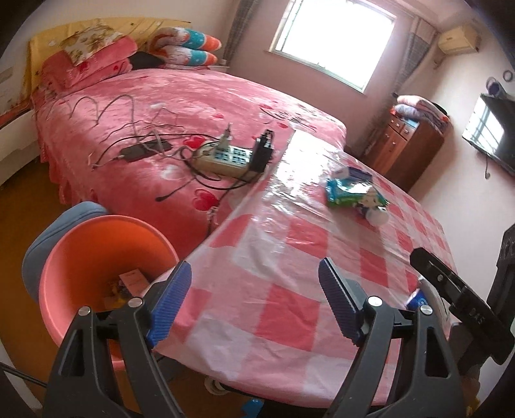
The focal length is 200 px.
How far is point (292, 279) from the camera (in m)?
0.190
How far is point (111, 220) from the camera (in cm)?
23.8
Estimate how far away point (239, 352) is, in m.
0.126
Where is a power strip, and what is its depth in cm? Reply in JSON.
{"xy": [231, 161], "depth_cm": 44.3}
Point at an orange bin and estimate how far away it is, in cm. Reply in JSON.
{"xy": [104, 247], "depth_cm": 24.9}
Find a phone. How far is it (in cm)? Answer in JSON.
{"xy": [135, 153], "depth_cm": 40.1}
